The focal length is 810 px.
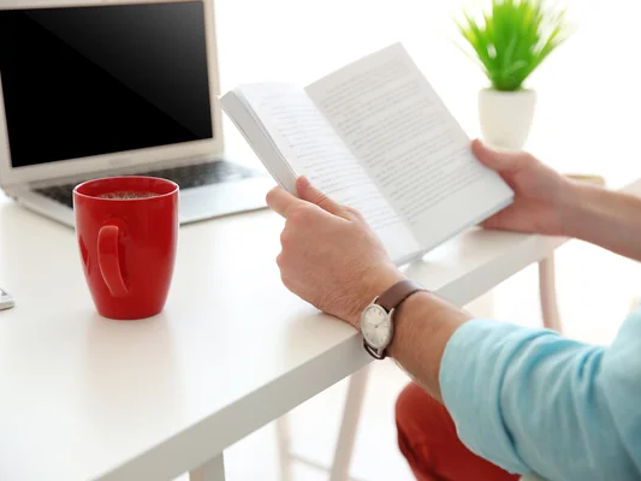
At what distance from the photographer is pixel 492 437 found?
61 cm

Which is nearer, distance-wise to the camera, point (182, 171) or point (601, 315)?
point (182, 171)

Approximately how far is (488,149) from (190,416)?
0.53 metres

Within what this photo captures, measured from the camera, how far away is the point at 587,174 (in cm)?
107

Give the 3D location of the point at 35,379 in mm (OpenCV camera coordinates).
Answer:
(-212, 103, 603)

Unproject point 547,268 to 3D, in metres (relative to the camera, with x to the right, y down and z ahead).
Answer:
(0.38, 0.05, 1.37)

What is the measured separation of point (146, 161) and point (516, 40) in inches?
24.2

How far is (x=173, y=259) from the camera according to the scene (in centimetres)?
71

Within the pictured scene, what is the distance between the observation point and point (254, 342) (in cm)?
67

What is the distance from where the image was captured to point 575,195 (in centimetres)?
95

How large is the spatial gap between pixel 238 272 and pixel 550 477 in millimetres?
359

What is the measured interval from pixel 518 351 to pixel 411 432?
422 millimetres

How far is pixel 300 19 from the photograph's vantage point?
1862 millimetres

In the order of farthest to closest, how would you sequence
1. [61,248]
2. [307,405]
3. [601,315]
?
[601,315] → [307,405] → [61,248]

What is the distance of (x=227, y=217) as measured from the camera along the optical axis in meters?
0.99

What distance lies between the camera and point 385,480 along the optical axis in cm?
162

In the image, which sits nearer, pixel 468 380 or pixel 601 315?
pixel 468 380

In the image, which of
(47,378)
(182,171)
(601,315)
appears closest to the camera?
(47,378)

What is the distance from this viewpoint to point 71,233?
93 cm

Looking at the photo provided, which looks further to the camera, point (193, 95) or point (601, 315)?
point (601, 315)

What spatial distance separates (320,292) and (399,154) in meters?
0.24

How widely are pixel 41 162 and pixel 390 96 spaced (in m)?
0.48

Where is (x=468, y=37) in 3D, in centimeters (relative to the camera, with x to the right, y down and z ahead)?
(25, -34, 135)
